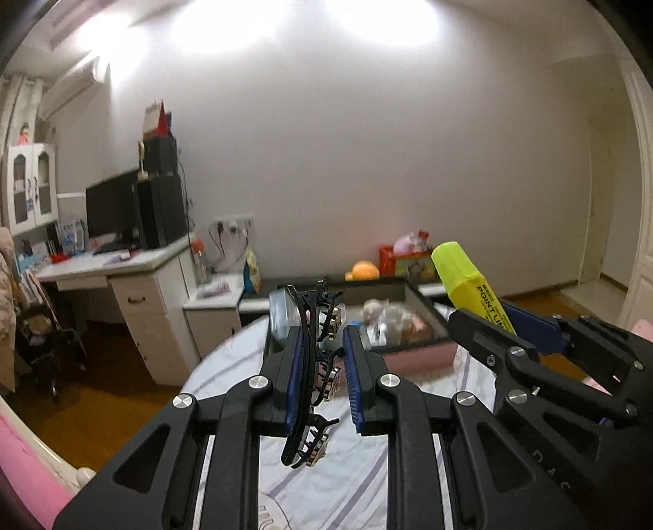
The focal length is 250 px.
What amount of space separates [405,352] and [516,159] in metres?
2.017

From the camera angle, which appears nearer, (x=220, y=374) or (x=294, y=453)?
(x=294, y=453)

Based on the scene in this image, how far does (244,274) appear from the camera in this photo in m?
1.297

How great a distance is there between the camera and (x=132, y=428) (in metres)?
0.796

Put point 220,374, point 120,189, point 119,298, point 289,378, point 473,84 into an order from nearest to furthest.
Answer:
point 289,378 → point 220,374 → point 119,298 → point 120,189 → point 473,84

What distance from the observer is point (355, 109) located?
4.047 ft

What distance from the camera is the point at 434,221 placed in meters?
1.499

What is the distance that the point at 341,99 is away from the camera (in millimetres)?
1207

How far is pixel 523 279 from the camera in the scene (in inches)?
67.82

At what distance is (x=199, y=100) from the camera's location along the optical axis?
112.4 centimetres

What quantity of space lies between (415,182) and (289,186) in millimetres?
764

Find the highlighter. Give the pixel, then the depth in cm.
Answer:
[469, 285], 11.8 cm

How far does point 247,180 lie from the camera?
1.326 meters

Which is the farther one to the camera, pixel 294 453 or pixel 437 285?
pixel 437 285

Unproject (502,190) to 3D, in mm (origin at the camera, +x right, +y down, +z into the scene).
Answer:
(1368, -581, 1456)

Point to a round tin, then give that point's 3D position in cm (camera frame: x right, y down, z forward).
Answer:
(282, 318), at (-5.9, 7.8, 38.2)

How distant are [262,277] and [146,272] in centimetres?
74.1

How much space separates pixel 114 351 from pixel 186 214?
1.205 m

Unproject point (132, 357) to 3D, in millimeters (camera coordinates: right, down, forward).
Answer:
(-1315, 626, 1318)
